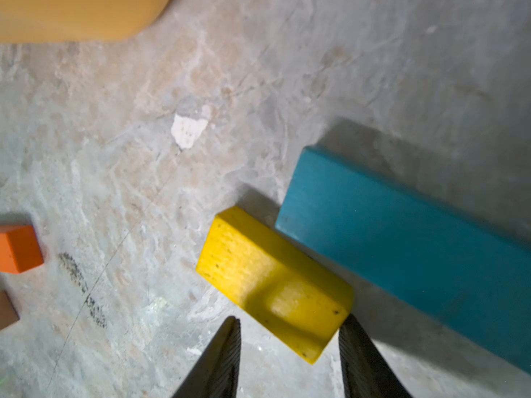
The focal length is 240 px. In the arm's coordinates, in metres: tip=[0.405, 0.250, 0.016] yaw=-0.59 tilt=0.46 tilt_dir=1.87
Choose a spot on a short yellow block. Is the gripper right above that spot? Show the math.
Short yellow block: pixel (268, 283)
Going straight down, the gripper lands at: (283, 328)
Error right in the image ≈ -0.006 m
Error up in the image ≈ 0.019 m
Image right, in the arm's axes = (cos(yaw), sin(yaw)) = (cos(-0.59), sin(-0.59)) = (0.831, -0.556)
Image up, in the arm's axes = (-sin(yaw), cos(yaw)) = (0.556, 0.831)
Move = error right * image right + error up * image up = -0.006 * (0.831, -0.556) + 0.019 * (0.556, 0.831) = (0.006, 0.019) m
Target = tip + move = (0.405, 0.250) + (0.006, 0.019) = (0.411, 0.269) m
Length of the move = sqrt(0.006^2 + 0.019^2) = 0.01992 m
Lined up (within 0.02 m)? 0.01992 < 0.02, so yes
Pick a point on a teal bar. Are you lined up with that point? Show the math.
Teal bar: pixel (457, 268)
Going straight down, the gripper lands at: (283, 328)
Error right in the image ≈ 0.053 m
Error up in the image ≈ 0.034 m
Image right, in the arm's axes = (cos(yaw), sin(yaw)) = (cos(-0.59), sin(-0.59)) = (0.831, -0.556)
Image up, in the arm's axes = (-sin(yaw), cos(yaw)) = (0.556, 0.831)
Move = error right * image right + error up * image up = 0.053 * (0.831, -0.556) + 0.034 * (0.556, 0.831) = (0.063, -0.001) m
Target = tip + move = (0.405, 0.250) + (0.063, -0.001) = (0.468, 0.249) m
Length of the move = sqrt(0.063^2 + (-0.001)^2) = 0.063 m
Lined up (within 0.02 m)? 0.063 >= 0.02, so no
